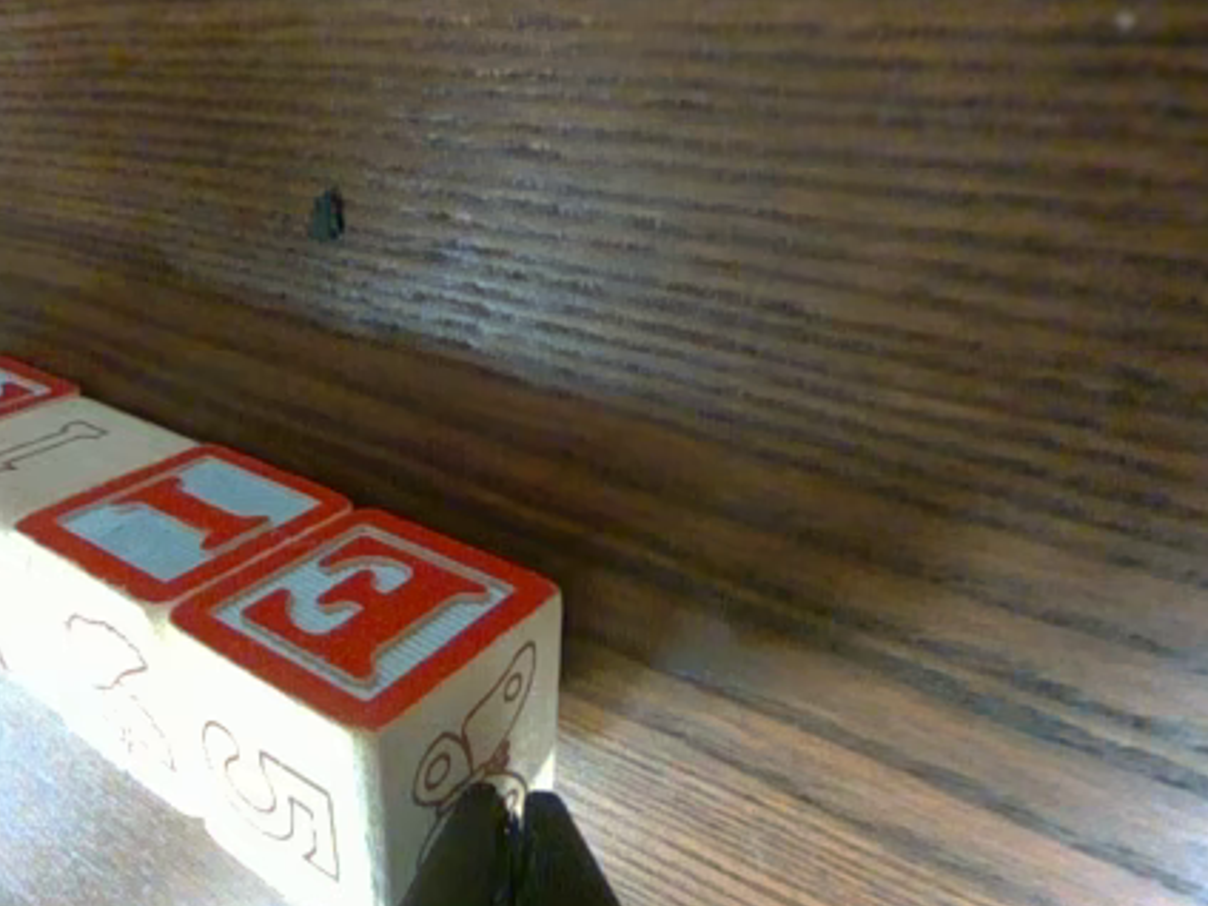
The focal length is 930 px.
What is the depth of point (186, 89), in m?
0.11
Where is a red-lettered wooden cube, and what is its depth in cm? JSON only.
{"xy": [363, 651], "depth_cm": 8.9}
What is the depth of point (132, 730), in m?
0.11
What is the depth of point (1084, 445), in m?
0.07
